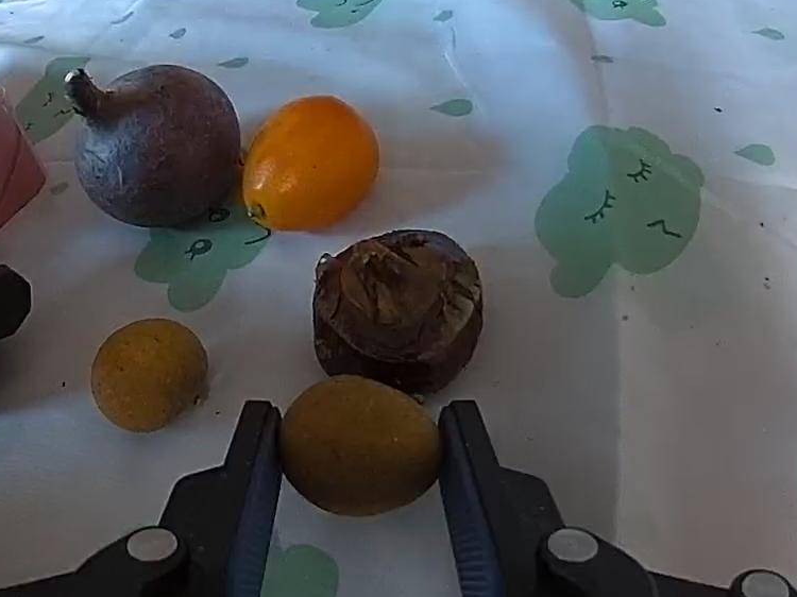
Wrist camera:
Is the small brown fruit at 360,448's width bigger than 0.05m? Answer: no
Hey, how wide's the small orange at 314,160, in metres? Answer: roughly 0.036m
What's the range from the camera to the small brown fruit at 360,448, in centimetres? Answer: roughly 10.5cm
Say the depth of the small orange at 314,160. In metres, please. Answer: roughly 0.167m
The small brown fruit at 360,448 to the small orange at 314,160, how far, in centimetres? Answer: roughly 8.4cm
